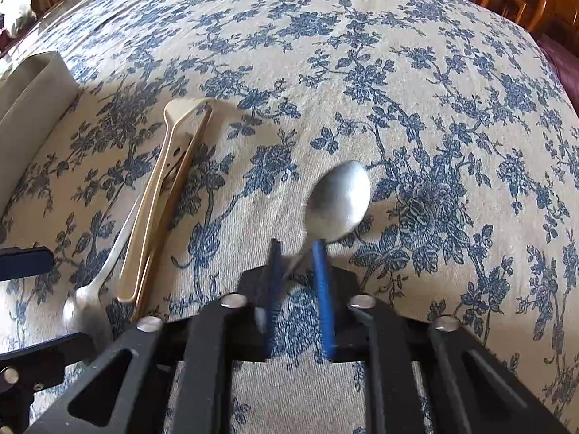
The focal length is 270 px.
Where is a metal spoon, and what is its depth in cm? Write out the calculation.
Location: (339, 200)
Endpoints: (305, 213), (348, 232)
Apparent size = sqrt((348 - 305)^2 + (232 - 213)^2) = 47 px
True size: about 2.4 cm
Distance = focal length * true size / apparent size = 270 * 2.4 / 47 = 13.8 cm
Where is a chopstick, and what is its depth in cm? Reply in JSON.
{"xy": [165, 222], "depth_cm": 13.6}
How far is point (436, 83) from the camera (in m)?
0.200
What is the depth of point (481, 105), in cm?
18.9
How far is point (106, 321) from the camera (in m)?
0.102
